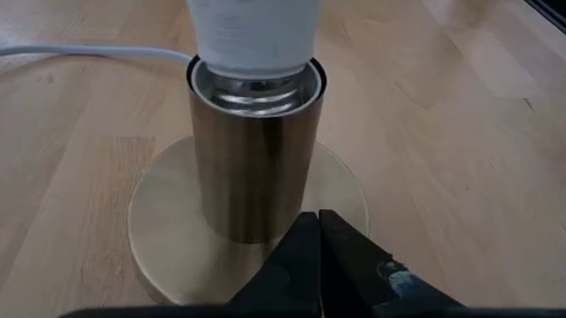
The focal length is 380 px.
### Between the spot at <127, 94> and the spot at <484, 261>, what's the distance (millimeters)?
208 millimeters

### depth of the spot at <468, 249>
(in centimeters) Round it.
17 centimeters

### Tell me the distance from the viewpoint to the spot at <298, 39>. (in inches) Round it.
4 inches

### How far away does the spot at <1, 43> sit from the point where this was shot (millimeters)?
249 millimeters

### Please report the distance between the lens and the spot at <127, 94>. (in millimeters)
222 millimeters

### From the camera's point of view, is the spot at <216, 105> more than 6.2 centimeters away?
yes

